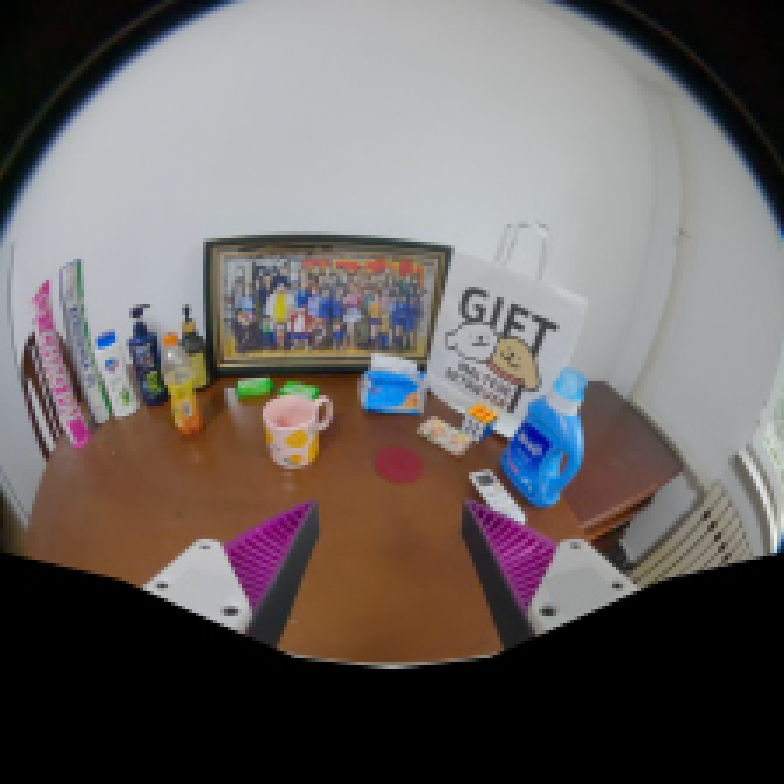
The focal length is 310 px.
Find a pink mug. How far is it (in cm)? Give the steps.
Pixel: (288, 414)
Edges: (297, 397), (297, 467)
Size in the image = 467 - 397 = 70 px
Real size ≈ 12.6 cm
Depth = focal length × real size / size in the image = 310 × 12.6 / 70 = 55.8 cm
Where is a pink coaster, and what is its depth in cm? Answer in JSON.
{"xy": [397, 463], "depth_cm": 55.9}
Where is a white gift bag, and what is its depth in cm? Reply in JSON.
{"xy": [502, 337], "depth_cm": 59.8}
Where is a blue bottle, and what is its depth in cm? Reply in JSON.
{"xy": [551, 432], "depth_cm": 45.8}
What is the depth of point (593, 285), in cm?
93.5
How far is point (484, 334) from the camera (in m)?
0.62
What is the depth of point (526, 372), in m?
0.58
